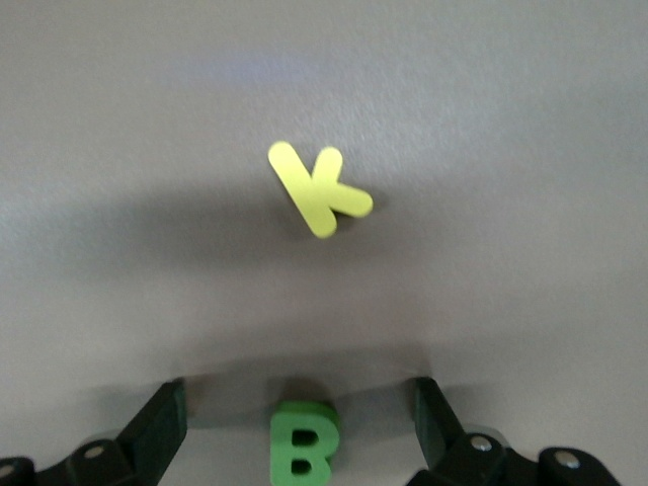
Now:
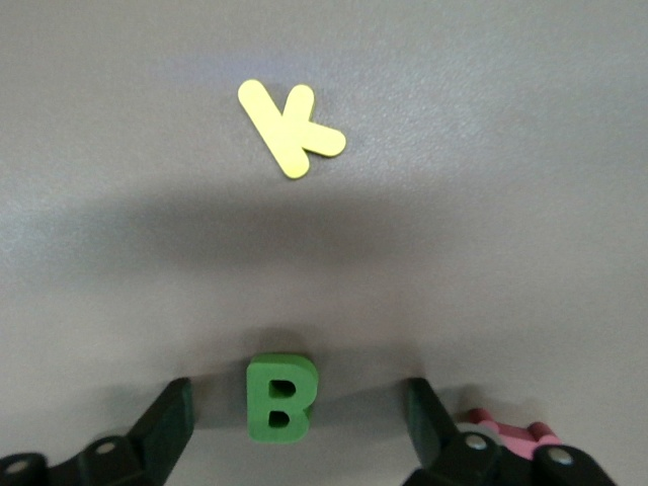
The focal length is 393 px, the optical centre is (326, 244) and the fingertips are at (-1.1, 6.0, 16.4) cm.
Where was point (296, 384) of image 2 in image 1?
[318, 434]
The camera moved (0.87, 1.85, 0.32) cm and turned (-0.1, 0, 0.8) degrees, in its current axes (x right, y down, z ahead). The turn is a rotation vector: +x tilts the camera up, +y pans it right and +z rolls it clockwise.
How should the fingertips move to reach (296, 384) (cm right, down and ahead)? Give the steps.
Match in image 1: (318, 434)
Lens distortion: small
With the camera's turn undone = (318, 434) rotated by (0.1, 0, -0.8) degrees = (321, 433)
Shift in y = 433 - 384 = 49 px
Pixels from centre = 433 - 244 = 189 px
Depth = (focal length · move down - pixels from centre · move ahead) / shift = (393 · 1.85 - 189 · 0.32) / 49 = (727.05 - 60.48) / 49 = 666.57 / 49 = 13.6 cm
Right of the camera = (x - centre x) · depth / focal length = (296 - 326) · 13.6 / 393 = -1.0 cm
Down from the camera = (y - centre y) · depth / focal length = (384 - 244) · 13.6 / 393 = 4.8 cm
Offset = (right, down, depth) - fingertips = (-1.0, 4.8, 13.6) - (-1.1, 6.0, 16.4) = (0.1, -1.2, -2.8) cm
Between the fingers? maybe
